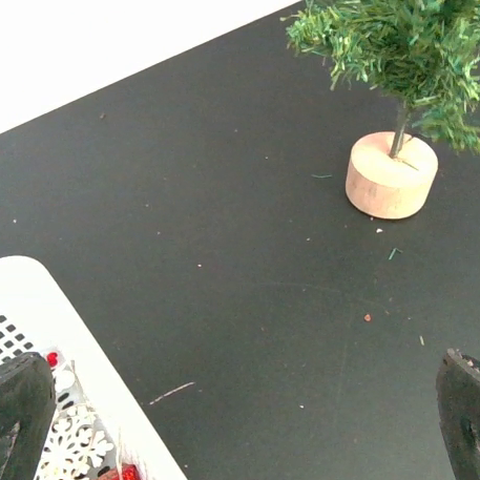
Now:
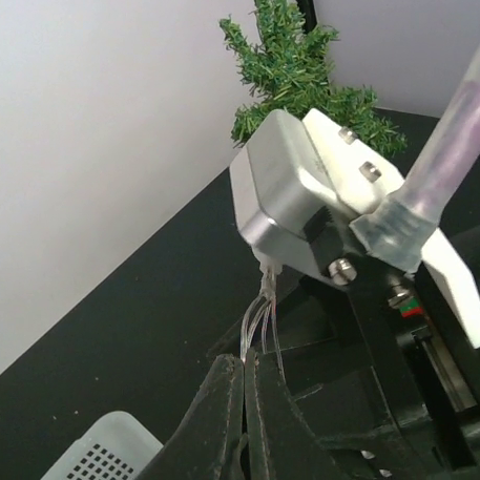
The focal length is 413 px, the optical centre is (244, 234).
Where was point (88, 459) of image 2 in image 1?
out of view
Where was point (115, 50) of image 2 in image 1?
out of view
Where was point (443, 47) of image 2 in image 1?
out of view
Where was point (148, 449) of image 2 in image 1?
[58, 318]
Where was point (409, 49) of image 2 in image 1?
out of view
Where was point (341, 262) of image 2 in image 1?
out of view
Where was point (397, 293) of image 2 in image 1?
out of view
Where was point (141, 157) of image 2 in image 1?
out of view
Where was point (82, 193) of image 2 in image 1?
out of view
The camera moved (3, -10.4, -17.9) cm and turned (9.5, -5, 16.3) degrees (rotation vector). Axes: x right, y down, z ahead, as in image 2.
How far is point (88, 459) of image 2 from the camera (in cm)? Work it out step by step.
In image 1: out of view, so can't triangulate
Depth by eye ≈ 50.5 cm
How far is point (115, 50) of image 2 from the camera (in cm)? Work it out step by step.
In image 1: out of view, so can't triangulate
Depth by eye ≈ 71.2 cm
